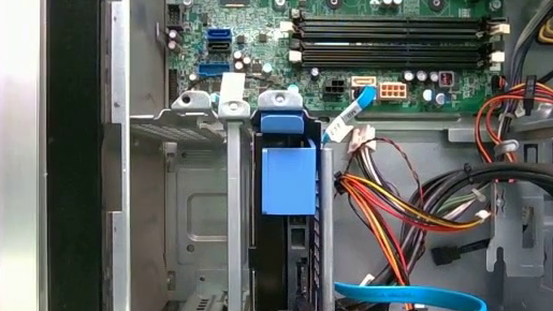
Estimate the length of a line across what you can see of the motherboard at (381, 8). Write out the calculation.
True size ≈ 24.0 cm
Endpoints: (168, 8), (501, 8)
Size in the image = 501 - 168 = 333 px
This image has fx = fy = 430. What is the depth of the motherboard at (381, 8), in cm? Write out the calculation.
Distance from the camera = focal length × true size / size in the image = 430 × 24.0 / 333 = 31.0 cm
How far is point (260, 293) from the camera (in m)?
0.168
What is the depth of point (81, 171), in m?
0.146
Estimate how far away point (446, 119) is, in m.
0.315
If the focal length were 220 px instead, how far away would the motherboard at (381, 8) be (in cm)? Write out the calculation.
Distance from the camera = focal length × true size / size in the image = 220 × 24.0 / 333 = 15.9 cm
